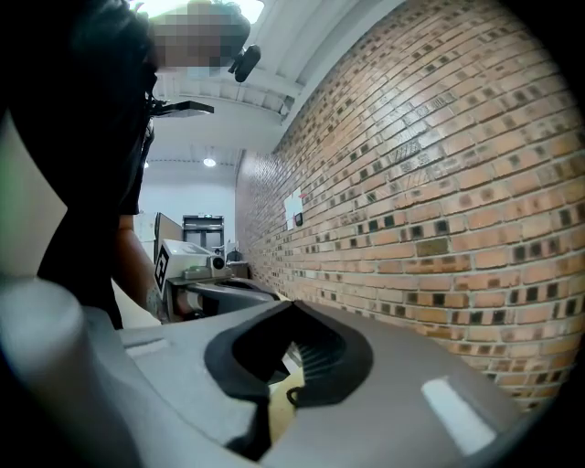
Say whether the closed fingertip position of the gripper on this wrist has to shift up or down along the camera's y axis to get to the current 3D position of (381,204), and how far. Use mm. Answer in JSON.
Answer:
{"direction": "up", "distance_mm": 173}

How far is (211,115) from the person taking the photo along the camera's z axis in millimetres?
1015

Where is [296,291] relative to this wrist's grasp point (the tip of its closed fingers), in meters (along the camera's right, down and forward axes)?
(0.032, 0.446, 1.020)

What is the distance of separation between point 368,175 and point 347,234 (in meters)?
0.301

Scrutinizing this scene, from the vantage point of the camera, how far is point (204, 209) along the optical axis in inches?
189.74

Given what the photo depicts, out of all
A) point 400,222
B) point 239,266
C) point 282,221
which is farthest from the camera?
point 239,266

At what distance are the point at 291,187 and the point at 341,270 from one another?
2.728 feet

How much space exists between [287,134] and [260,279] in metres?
2.028

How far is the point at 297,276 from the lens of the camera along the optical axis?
3.666ft

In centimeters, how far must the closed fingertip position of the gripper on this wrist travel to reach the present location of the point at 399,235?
53.8

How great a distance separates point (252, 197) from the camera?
2526 millimetres

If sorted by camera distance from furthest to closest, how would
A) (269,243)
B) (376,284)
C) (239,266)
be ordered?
1. (239,266)
2. (269,243)
3. (376,284)

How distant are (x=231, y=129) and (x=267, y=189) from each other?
849 millimetres

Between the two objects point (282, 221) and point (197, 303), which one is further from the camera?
point (282, 221)

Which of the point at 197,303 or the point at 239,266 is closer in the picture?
the point at 197,303

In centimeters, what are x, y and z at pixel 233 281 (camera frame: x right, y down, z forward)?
(-8.6, 6.9, 18.2)

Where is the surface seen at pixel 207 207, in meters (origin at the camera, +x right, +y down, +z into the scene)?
(-3.403, -1.015, 4.852)

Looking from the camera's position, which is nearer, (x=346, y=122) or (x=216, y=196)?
(x=346, y=122)

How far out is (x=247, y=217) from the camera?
9.740 ft

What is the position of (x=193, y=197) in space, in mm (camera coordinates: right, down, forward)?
(-3973, -1386, 4673)

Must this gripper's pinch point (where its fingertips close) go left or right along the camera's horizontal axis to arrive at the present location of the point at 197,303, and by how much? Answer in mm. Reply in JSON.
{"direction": "left", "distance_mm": 97}

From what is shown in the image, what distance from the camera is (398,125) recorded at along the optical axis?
40.0cm

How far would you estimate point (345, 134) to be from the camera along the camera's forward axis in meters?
0.648

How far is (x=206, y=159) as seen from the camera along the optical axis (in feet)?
14.440

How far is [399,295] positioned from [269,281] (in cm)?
155.1

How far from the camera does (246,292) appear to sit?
12.3cm

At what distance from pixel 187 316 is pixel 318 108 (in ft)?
4.267
